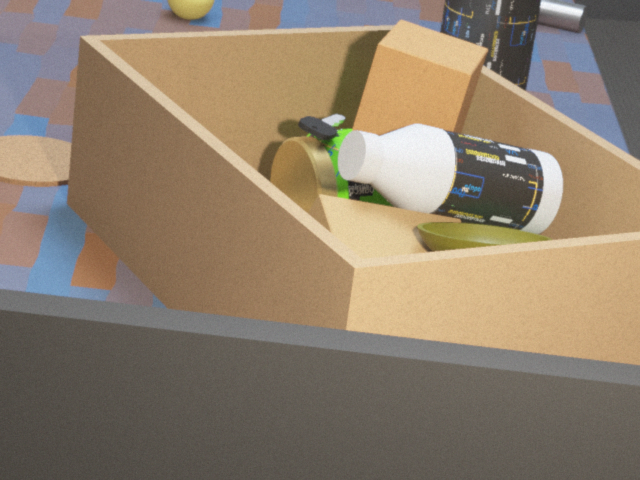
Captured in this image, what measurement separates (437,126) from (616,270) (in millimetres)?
203

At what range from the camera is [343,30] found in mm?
1405

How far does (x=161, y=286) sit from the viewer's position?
123.3cm

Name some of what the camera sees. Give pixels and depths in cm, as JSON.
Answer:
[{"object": "box", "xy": [419, 81], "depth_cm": 125.5}]

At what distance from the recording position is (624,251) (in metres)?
1.100

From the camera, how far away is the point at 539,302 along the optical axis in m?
1.086

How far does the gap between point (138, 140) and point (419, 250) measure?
197 millimetres

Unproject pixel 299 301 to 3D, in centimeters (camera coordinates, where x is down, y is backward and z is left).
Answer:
(3.3, -107.3, 1.1)

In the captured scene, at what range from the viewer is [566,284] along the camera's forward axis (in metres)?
1.090

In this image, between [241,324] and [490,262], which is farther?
[490,262]

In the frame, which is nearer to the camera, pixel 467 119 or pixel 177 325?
pixel 177 325

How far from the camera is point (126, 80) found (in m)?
1.256

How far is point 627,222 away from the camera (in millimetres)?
1224

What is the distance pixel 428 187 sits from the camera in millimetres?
1190

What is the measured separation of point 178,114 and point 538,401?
0.439 metres

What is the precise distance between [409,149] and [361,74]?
24.5 cm

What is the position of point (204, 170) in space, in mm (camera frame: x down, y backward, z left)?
(-41, -1165, 67)

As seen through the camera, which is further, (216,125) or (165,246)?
(216,125)
